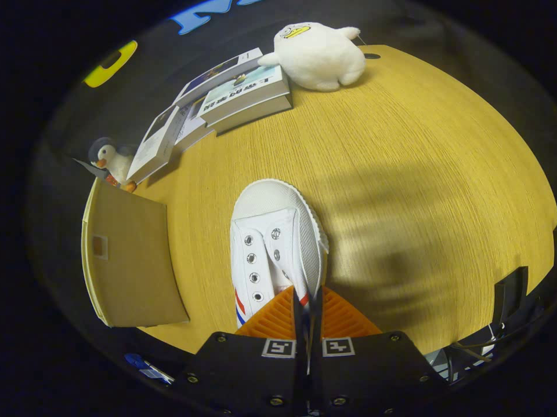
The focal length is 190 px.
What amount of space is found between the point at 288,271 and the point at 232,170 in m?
0.23

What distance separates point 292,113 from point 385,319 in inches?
14.32

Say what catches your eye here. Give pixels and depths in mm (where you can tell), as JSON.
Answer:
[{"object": "white plush duck", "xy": [317, 55]}, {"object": "white canvas shoe", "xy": [274, 244], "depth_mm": 140}, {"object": "small penguin toy", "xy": [111, 163]}, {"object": "wooden table", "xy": [425, 174], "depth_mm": 168}, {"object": "tan cardboard storage box", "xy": [128, 260]}]

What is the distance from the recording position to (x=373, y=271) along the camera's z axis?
0.560 feet

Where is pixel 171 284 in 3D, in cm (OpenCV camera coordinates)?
(-20.0, 15.1, 27.9)

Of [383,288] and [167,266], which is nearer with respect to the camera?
[383,288]

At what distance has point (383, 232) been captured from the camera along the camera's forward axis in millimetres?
177

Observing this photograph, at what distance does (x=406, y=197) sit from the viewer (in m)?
0.17

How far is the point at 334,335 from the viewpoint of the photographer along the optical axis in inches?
2.78

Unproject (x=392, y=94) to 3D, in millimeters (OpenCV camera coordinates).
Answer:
(172, -218, 213)

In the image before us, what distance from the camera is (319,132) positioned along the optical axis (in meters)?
0.25

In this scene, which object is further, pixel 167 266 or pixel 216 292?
pixel 167 266

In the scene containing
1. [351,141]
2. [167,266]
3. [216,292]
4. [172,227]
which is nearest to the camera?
[351,141]

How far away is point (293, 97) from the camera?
0.986ft

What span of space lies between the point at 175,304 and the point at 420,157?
45.0 cm

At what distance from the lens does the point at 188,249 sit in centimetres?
30.3

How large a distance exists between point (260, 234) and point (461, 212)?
0.704 feet

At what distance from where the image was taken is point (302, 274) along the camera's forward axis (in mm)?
120
